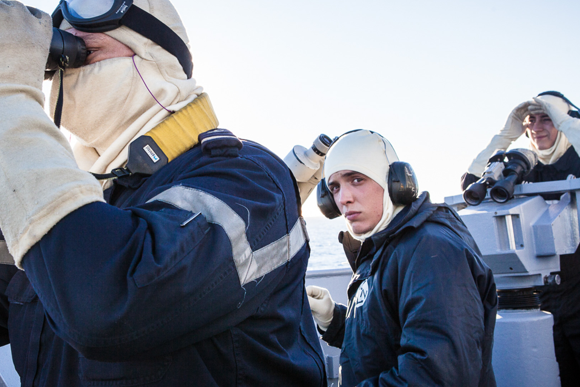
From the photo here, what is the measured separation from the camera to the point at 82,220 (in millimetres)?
746

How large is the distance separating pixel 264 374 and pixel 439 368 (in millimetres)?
839

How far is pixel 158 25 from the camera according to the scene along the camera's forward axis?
117 centimetres

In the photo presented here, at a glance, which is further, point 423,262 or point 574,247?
point 574,247

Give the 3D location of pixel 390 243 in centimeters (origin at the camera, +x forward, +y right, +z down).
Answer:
(203, 34, 17)

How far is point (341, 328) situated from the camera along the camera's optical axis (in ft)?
7.90

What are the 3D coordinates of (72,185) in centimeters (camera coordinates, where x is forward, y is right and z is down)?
(76, -29, -1)

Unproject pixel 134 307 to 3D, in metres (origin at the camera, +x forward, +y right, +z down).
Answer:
(0.73, -0.20, 0.14)

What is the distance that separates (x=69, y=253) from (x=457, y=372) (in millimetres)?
1278

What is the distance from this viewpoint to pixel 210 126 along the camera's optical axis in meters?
1.14

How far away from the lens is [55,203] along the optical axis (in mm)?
745

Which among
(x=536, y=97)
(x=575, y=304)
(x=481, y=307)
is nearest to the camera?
(x=481, y=307)

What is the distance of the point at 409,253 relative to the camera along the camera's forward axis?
189 centimetres

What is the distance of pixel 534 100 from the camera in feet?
12.9

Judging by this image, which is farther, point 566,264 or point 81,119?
point 566,264

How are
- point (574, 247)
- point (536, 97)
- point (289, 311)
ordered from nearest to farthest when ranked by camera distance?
point (289, 311) < point (574, 247) < point (536, 97)

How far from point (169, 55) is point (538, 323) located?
1901mm

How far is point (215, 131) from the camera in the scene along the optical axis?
106 cm

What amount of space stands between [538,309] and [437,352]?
1.09 meters

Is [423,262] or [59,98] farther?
[423,262]

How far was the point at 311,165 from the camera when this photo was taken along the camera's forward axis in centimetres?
236

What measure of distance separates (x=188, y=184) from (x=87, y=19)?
45 centimetres

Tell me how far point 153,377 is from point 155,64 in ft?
2.01
